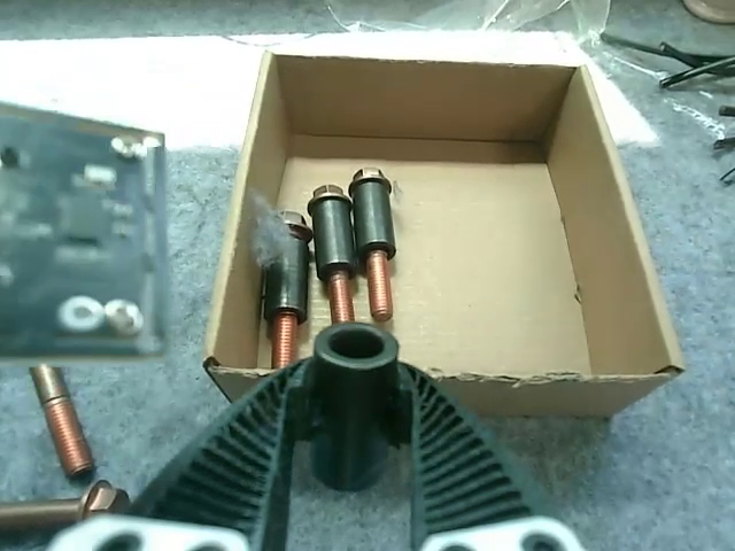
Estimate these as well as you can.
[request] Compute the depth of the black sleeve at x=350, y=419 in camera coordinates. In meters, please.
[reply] 0.112 meters
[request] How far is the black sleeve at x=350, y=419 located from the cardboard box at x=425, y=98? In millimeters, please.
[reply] 192 millimeters
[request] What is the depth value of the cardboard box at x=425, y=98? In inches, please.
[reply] 10.2 inches
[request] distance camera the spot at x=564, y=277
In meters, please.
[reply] 0.241 meters
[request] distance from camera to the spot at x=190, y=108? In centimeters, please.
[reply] 28.7 centimeters
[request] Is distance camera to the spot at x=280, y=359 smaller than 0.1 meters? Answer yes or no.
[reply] no
